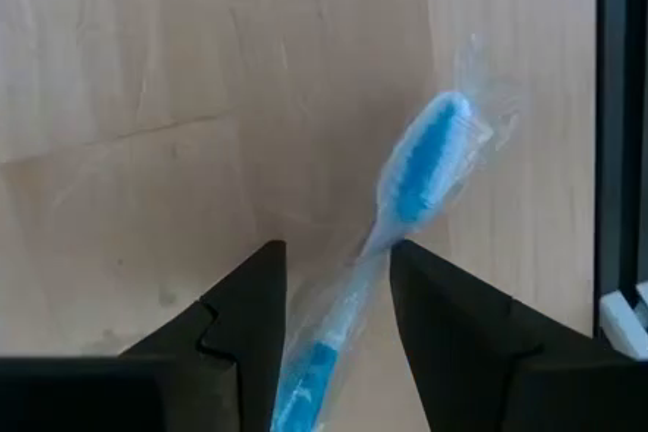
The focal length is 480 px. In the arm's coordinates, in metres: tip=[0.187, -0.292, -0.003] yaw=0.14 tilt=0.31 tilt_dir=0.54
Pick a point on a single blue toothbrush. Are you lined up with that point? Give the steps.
Single blue toothbrush: at (420, 176)
Where the gripper would land: (328, 248)
Error right in the image ≈ 0.021 m
Error up in the image ≈ 0.017 m
Image right, in the arm's axes = (cos(yaw), sin(yaw)) = (cos(0.14), sin(0.14)) = (0.990, 0.140)
Image up, in the arm's axes = (-sin(yaw), cos(yaw)) = (-0.140, 0.990)
Move = error right × image right + error up × image up = 0.021 × (0.990, 0.140) + 0.017 × (-0.140, 0.990) = (0.018, 0.020) m
Goal = tip + move = (0.187, -0.292) + (0.018, 0.020) = (0.205, -0.272) m
Length of the move = √(0.018² + 0.020²) = 0.027 m
Lined up (within 0.02 m)? 0.027 ≥ 0.02, so no
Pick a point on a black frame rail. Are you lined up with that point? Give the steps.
Black frame rail: at (625, 125)
Where the gripper would land: (328, 248)
Error right in the image ≈ 0.085 m
Error up in the image ≈ 0.026 m
Image right, in the arm's axes = (cos(yaw), sin(yaw)) = (cos(0.14), sin(0.14)) = (0.990, 0.140)
Image up, in the arm's axes = (-sin(yaw), cos(yaw)) = (-0.140, 0.990)
Move = error right × image right + error up × image up = 0.085 × (0.990, 0.140) + 0.026 × (-0.140, 0.990) = (0.081, 0.038) m
Goal = tip + move = (0.187, -0.292) + (0.081, 0.038) = (0.268, -0.254) m
Length of the move = √(0.081² + 0.038²) = 0.089 m
Lined up (within 0.02 m)? 0.089 ≥ 0.02, so no
